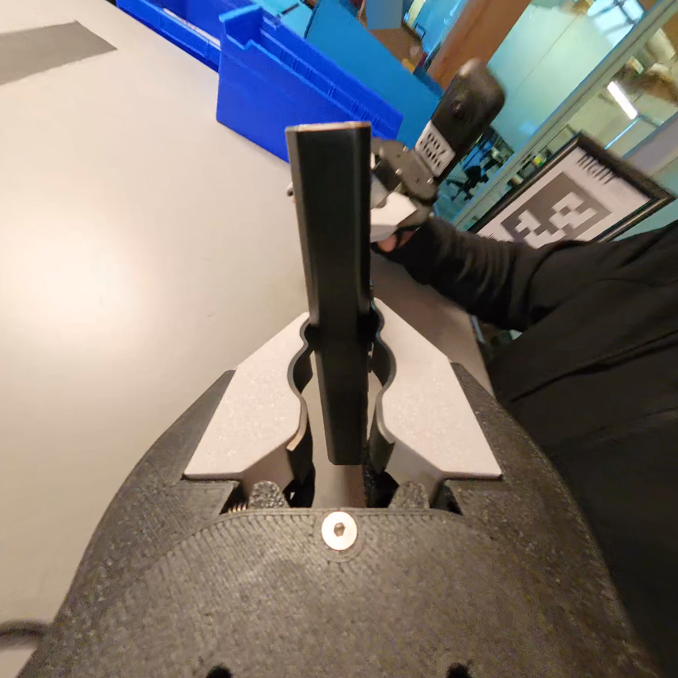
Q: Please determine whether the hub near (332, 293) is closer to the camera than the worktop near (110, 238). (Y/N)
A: Y
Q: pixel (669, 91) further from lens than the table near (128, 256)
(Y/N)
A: Y
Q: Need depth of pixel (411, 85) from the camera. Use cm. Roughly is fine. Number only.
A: 67
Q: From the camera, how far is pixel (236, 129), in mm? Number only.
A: 399
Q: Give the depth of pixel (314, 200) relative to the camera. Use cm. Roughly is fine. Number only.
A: 9
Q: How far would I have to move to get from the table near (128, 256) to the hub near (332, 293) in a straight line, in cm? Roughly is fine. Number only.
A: 20
